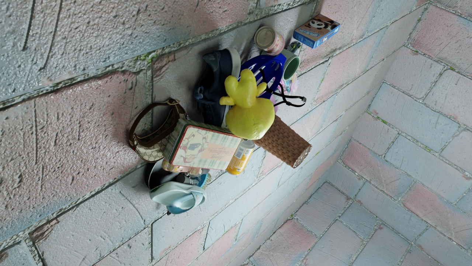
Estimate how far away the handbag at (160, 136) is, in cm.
83.9
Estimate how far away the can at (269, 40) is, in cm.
97.5
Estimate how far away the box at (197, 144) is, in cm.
88.5
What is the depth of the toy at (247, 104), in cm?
86.7
